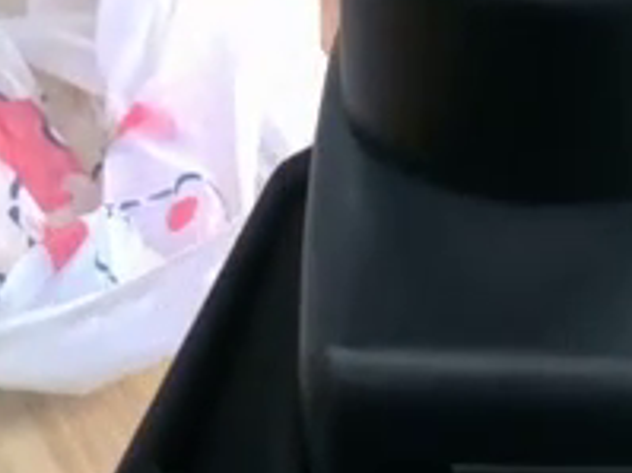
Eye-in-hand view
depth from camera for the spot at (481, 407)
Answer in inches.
about 2.6 in
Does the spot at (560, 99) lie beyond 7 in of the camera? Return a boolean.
false
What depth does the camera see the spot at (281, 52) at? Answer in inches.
about 13.5 in
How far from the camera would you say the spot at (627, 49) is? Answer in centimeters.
about 6.9 cm
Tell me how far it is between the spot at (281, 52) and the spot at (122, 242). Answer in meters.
about 0.107 m
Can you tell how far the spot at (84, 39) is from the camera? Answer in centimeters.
about 36.7 cm
